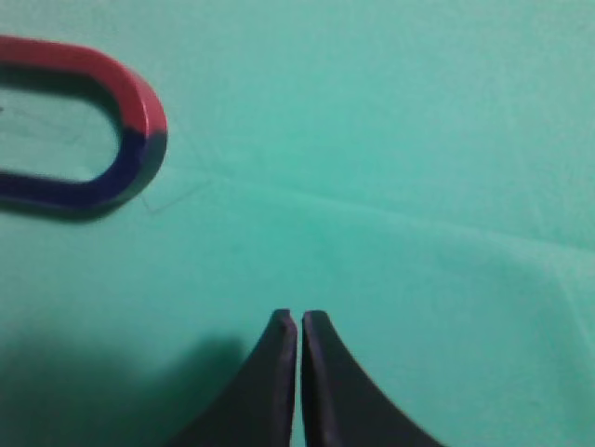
The surface at <255, 420> and the surface at <395, 431>: distance (m)?
0.020 metres
What's the camera depth reading for the surface at <255, 420> (m)?
0.068 metres
Tell me the distance from the camera to the surface at <395, 431>. Use m.
0.065 metres
